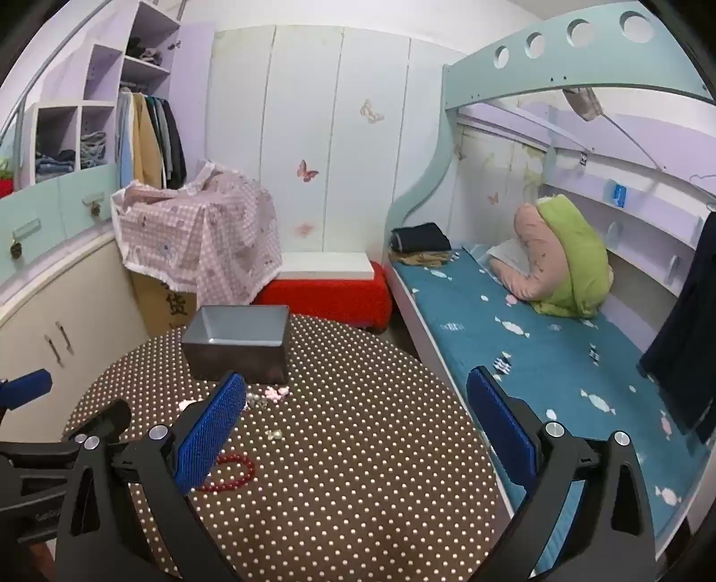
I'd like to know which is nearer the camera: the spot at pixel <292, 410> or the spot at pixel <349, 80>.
the spot at pixel <292, 410>
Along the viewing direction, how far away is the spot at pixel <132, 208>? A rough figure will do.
around 81 cm
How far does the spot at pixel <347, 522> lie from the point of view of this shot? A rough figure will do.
around 20 cm
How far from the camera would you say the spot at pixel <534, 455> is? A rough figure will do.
around 5 cm
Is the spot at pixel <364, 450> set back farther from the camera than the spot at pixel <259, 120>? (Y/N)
N
